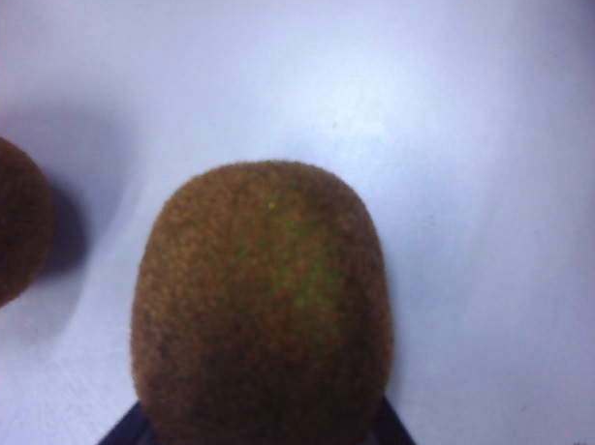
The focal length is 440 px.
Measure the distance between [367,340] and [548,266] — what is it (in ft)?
0.22

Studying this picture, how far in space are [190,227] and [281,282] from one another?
22mm

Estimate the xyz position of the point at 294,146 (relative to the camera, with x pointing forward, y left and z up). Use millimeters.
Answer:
(143, 1, 25)

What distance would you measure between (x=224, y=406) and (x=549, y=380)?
9.0 cm

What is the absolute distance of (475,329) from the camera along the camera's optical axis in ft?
0.41

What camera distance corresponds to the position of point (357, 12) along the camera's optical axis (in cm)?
14.5

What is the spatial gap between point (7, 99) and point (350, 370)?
16.7cm

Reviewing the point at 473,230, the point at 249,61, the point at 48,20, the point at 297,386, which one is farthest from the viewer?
the point at 48,20

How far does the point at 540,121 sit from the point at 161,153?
4.76 inches

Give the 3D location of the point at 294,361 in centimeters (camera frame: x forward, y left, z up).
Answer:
(8.1, 0.1, -2.6)

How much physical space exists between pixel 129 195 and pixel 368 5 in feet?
0.34

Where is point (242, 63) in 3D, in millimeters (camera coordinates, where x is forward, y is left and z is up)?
(151, 19, 55)

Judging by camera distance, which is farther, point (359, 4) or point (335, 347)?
point (359, 4)

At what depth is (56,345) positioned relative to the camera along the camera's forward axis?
0.498 feet

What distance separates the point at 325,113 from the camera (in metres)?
0.14

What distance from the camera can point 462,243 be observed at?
5.04 inches

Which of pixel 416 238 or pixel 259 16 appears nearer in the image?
pixel 416 238

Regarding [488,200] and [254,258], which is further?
[488,200]

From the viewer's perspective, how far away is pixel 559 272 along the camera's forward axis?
0.12m

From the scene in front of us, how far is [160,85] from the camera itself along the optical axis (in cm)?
15.7

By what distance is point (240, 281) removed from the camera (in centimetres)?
8.5

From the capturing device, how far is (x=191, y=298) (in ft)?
0.28

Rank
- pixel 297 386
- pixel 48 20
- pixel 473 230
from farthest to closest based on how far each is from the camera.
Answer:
pixel 48 20, pixel 473 230, pixel 297 386
